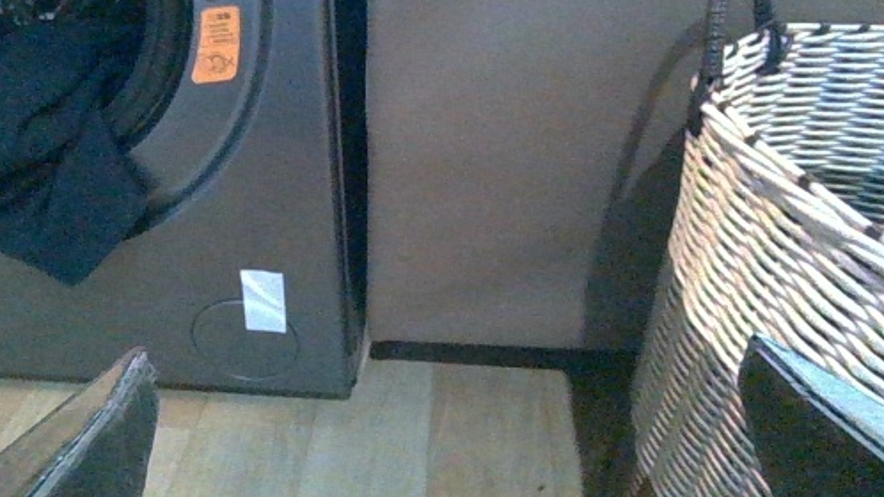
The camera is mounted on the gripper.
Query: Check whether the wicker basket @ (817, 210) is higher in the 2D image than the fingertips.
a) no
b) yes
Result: b
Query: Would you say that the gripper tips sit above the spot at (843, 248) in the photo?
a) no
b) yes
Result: a
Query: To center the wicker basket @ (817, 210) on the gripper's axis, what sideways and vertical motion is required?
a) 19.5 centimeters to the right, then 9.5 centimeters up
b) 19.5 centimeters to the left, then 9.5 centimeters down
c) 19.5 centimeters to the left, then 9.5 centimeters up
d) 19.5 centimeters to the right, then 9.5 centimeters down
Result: d
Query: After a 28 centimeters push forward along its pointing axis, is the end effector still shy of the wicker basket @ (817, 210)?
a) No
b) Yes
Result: a
